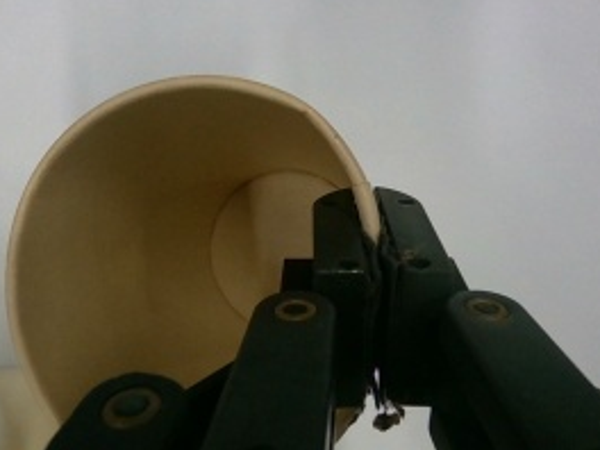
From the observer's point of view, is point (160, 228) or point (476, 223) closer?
point (160, 228)

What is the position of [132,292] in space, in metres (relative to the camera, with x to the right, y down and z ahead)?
(-0.046, 0.019, 0.139)

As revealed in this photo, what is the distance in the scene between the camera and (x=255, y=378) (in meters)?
0.061

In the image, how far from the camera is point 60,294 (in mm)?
104

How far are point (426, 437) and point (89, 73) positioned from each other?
0.192 metres

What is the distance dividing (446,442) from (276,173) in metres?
0.114

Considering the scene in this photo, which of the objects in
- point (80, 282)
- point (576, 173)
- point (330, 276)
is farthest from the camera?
point (576, 173)

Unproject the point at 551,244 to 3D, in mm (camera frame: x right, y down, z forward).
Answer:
(91, 7, 175)

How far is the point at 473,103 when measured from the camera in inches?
7.10

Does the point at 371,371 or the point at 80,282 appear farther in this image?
the point at 80,282

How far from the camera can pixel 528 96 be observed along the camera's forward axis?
0.583 feet

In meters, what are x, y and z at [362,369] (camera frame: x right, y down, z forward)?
(0.010, 0.024, 0.081)

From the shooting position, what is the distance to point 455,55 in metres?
0.182

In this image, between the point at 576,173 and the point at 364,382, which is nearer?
the point at 364,382

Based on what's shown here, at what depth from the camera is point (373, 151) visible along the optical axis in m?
0.185

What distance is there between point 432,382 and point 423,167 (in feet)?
0.373

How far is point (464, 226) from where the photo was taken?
0.180 metres

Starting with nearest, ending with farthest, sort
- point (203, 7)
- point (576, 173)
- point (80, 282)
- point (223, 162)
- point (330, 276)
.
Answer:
1. point (330, 276)
2. point (80, 282)
3. point (223, 162)
4. point (576, 173)
5. point (203, 7)

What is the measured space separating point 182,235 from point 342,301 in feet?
0.328

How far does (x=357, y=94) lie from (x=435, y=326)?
0.410 ft

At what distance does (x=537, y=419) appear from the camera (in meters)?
0.052

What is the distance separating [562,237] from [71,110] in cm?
19.6

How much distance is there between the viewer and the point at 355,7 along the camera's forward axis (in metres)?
0.187
